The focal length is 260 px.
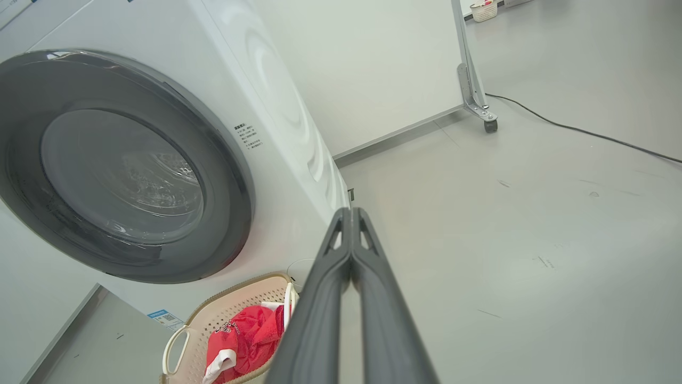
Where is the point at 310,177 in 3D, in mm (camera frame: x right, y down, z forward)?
(-68, -84, 606)

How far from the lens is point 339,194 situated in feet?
2.861

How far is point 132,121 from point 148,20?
16.6 centimetres

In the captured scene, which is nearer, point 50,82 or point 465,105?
point 50,82

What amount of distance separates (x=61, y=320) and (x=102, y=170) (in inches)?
35.04

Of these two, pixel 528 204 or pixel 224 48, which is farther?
pixel 528 204

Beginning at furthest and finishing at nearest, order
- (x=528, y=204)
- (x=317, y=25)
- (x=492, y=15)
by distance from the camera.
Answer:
(x=492, y=15) → (x=317, y=25) → (x=528, y=204)

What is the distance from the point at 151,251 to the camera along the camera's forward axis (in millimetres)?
588

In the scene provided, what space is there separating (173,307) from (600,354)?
3.049ft

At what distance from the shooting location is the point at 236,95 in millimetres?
432

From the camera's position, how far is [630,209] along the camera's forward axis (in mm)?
510

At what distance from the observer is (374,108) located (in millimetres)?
1062

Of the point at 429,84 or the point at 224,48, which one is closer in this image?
the point at 224,48

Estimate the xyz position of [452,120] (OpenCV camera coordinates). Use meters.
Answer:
(0.496, -0.414, 1.158)

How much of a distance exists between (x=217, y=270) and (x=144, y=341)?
637mm

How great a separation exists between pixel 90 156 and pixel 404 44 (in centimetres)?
96.6

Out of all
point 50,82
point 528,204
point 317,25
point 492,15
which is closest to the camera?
point 50,82

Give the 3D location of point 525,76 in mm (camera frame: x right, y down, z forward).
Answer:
(838, -627, 1162)

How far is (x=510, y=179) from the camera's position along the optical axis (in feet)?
2.409

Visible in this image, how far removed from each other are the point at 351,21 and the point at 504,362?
1.037 m

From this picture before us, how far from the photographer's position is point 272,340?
576 millimetres

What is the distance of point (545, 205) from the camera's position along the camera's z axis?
617 mm

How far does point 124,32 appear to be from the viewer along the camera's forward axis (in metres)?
0.370
